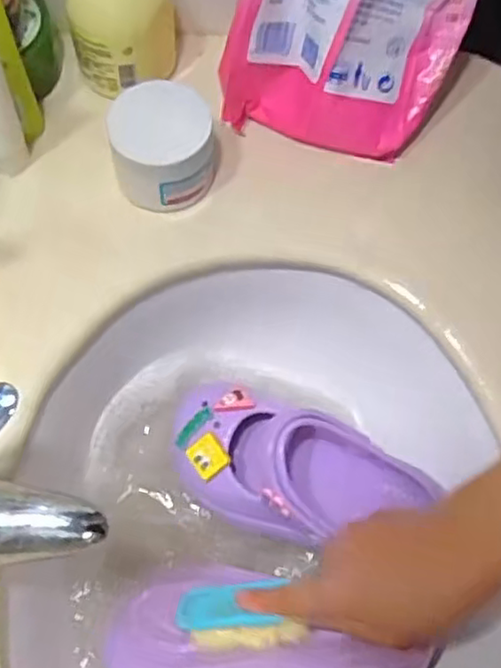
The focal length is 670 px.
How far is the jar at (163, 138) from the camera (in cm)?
52.0
